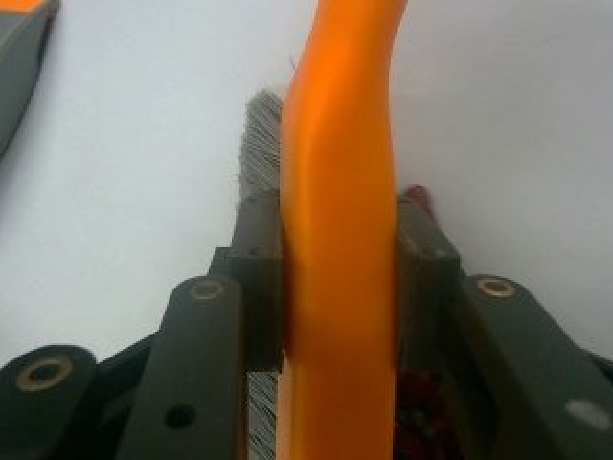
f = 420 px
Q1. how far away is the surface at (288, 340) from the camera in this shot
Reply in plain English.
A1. It's about 0.082 meters away.

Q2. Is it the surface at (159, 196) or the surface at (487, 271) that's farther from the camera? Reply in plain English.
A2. The surface at (159, 196) is further away.

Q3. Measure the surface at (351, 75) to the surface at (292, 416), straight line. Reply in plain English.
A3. roughly 0.066 meters

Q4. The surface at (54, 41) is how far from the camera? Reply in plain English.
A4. Estimated at 0.197 meters.

